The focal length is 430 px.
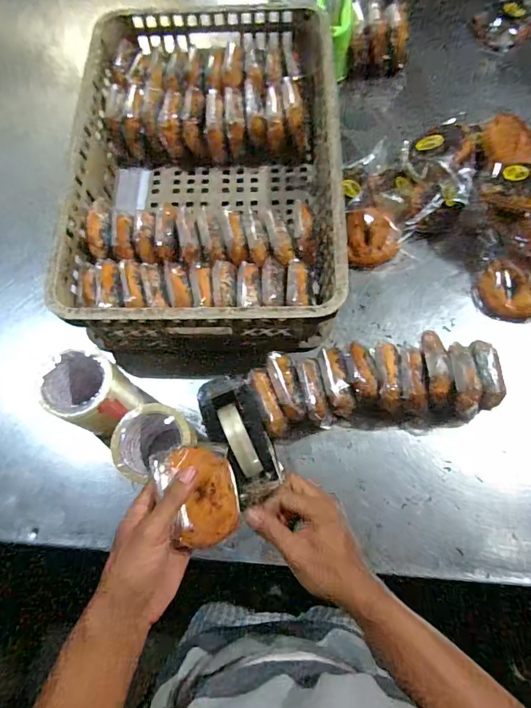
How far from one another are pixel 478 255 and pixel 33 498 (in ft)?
2.621

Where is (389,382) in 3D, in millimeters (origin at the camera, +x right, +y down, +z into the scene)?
(170, 40, 584)

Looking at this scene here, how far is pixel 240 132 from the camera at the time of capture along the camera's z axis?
75.7 centimetres

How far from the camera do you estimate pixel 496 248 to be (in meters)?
0.704

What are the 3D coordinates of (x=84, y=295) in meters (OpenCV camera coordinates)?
(-0.270, -0.086, 0.631)

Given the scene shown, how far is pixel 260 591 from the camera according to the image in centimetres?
76.1

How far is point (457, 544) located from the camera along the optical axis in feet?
1.953

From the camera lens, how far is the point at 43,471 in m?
0.634

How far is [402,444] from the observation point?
636 millimetres

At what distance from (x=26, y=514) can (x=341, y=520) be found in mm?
483

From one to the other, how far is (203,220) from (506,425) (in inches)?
22.04

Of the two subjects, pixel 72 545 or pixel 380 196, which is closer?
pixel 72 545

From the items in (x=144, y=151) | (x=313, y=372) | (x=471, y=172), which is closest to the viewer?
(x=313, y=372)

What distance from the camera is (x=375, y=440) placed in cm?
64.0

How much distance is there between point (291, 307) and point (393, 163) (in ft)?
1.346

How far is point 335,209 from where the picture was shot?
24.38 inches

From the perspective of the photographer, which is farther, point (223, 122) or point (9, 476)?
point (223, 122)

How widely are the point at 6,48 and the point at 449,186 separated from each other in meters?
0.974

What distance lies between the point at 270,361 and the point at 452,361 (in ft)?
0.818

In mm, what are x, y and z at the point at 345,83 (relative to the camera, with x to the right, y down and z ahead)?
(159, -536, 856)

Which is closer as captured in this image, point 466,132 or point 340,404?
point 340,404

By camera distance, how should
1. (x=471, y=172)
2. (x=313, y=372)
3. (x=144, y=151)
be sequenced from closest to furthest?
1. (x=313, y=372)
2. (x=471, y=172)
3. (x=144, y=151)

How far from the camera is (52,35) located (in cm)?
93.6
